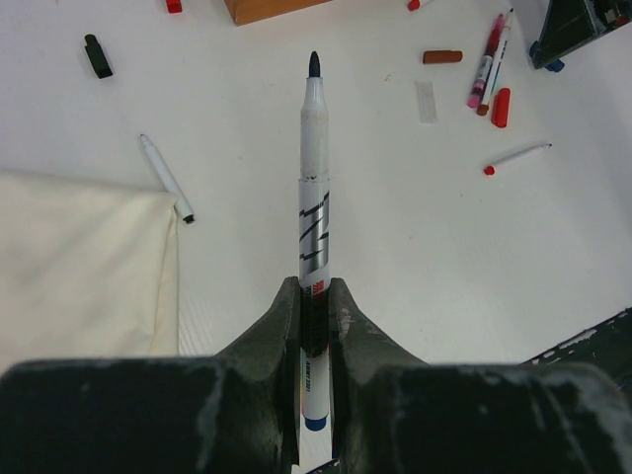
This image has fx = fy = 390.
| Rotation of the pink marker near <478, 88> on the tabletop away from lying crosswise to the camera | 69° |
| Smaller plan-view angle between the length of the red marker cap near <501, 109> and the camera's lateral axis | 78° |
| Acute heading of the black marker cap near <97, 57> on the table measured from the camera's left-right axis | 66° |
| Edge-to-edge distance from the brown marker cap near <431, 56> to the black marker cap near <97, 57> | 28.6 centimetres |
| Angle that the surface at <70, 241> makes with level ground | 3° |
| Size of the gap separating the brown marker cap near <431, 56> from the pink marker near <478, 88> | 2.1 centimetres |
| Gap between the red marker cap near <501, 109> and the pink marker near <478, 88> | 1.5 centimetres |
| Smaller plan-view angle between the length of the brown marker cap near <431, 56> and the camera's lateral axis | 7° |
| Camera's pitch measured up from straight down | 14° |
